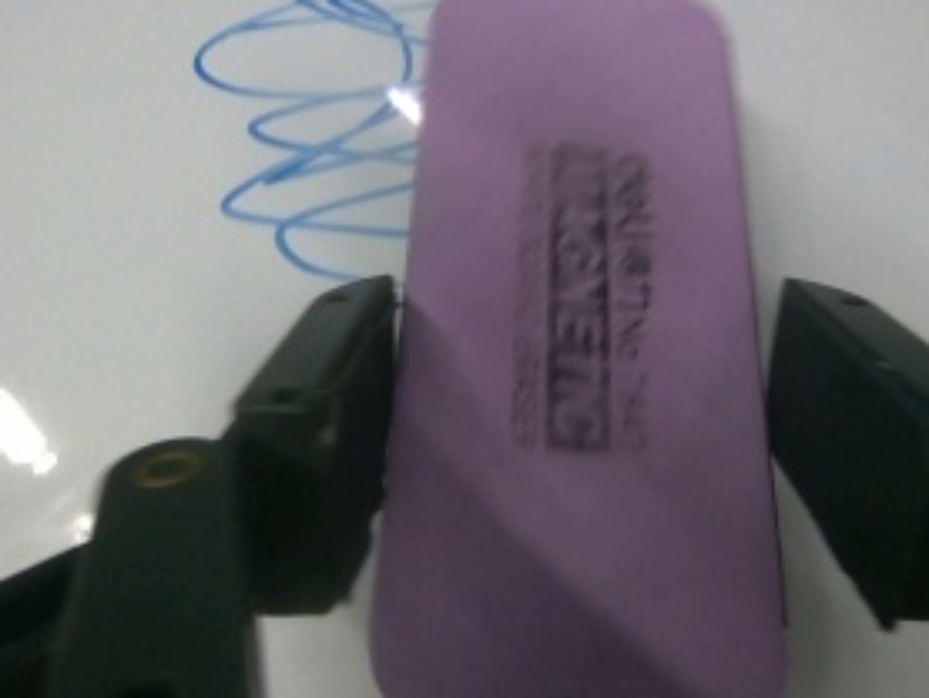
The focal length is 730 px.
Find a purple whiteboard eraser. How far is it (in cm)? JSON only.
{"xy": [578, 572], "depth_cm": 7.9}
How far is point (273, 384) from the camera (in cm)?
7.0
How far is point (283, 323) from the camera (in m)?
0.133
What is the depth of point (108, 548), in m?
0.054
